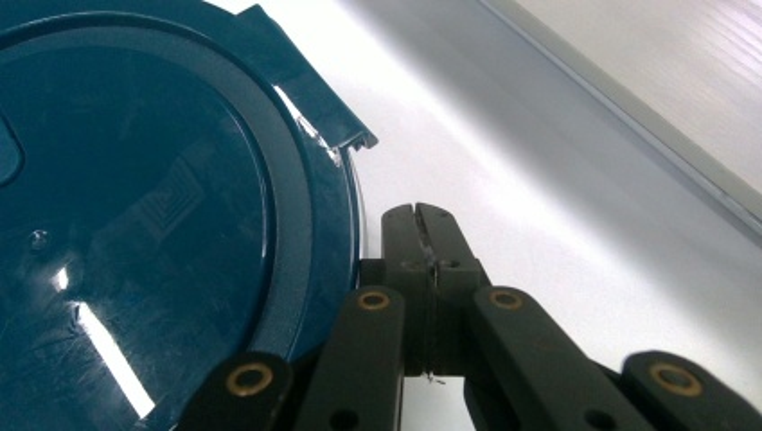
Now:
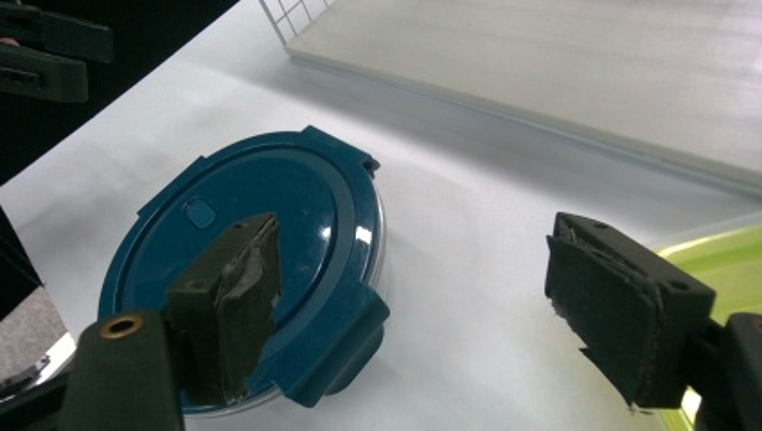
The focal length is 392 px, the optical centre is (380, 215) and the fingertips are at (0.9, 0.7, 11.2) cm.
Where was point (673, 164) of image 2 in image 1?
[755, 221]
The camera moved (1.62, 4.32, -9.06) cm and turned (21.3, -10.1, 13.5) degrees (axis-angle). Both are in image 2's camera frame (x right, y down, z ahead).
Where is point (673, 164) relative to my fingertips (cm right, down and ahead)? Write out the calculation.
Same point in image 1: (755, 221)
Lens distortion: small
Without the rotation = (755, 221) rotated by (-21.3, 10.1, -13.5) degrees = (942, 266)
Parallax in x = 942 - 673 = 269 px
Pixels from centre = 942 - 380 = 562 px
Depth = (focal length * move right - pixels from centre * move ahead) / parallax = (392 * 1.62 - 562 * (-9.06)) / 269 = (635.04 - (-5091.72)) / 269 = 5726.76 / 269 = 21.3 cm
Right of the camera ~ 16.1 cm
Down from the camera ~ -2.8 cm
Offset = (right, down, depth) - fingertips = (16.1, -2.8, 21.3) - (0.9, 0.7, 11.2) = (15.2, -3.5, 10.1) cm
Between the fingers? no
